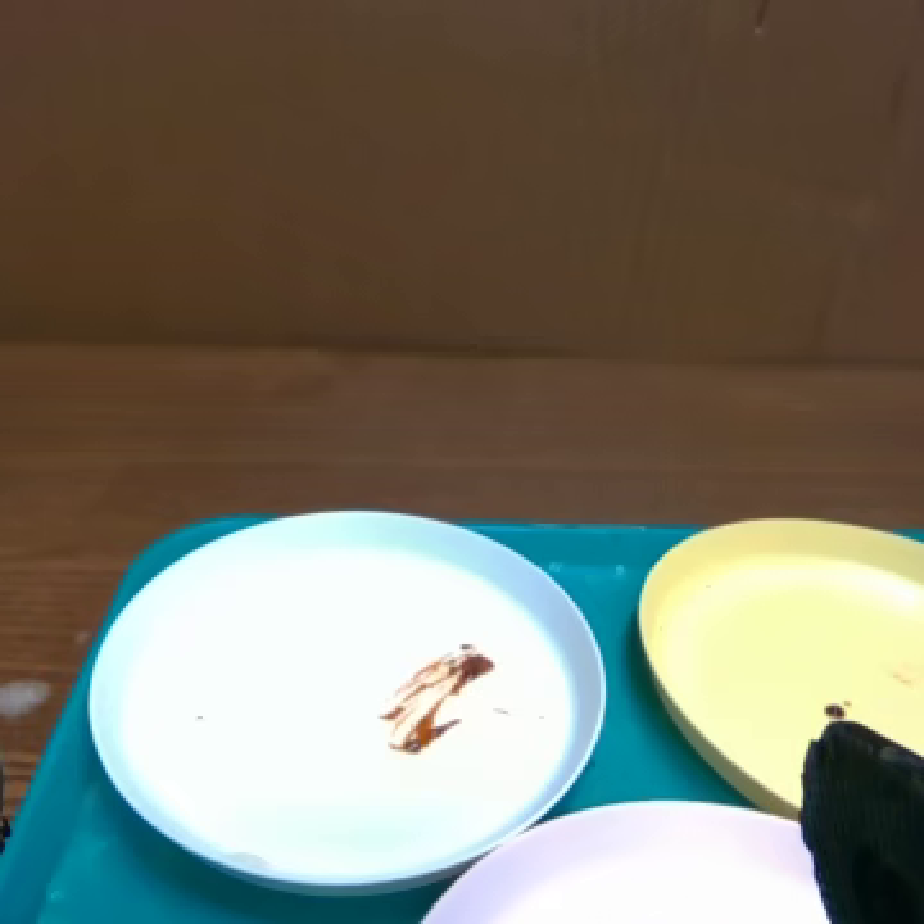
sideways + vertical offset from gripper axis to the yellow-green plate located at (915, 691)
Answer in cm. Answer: It's 20.4 cm to the right and 15.3 cm down.
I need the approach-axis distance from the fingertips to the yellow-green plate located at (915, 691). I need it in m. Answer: Around 0.185 m forward.
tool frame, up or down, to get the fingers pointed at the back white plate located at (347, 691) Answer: For pointing at the back white plate located at (347, 691), the required vertical shift in the tool frame is down.
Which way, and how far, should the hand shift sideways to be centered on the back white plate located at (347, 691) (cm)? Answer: Should be 2.0 cm to the left.
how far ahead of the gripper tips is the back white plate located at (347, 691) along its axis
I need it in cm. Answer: Around 17.8 cm to go.
